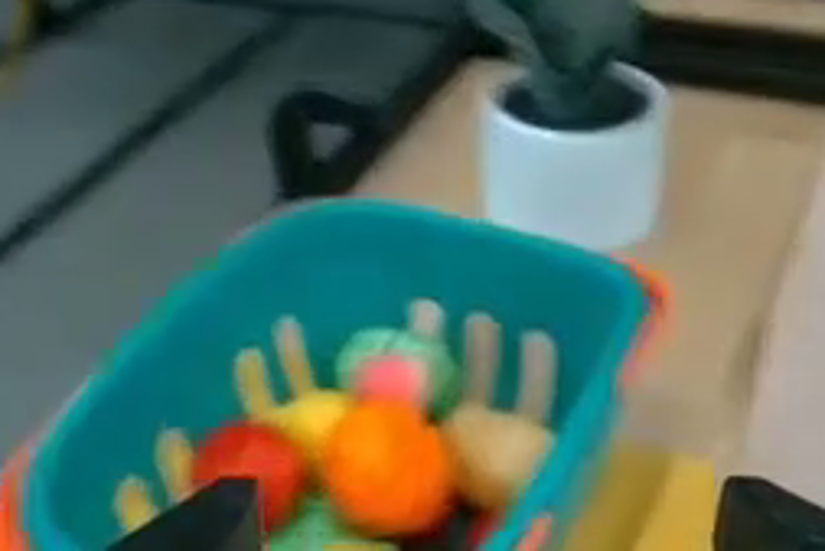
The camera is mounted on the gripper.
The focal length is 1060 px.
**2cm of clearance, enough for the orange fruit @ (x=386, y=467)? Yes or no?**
No.

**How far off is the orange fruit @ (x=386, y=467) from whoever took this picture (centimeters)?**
38.0cm.

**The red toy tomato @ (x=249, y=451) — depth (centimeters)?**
39.1cm.

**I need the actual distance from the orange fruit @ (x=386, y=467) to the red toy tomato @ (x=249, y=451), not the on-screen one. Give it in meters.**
0.052m.

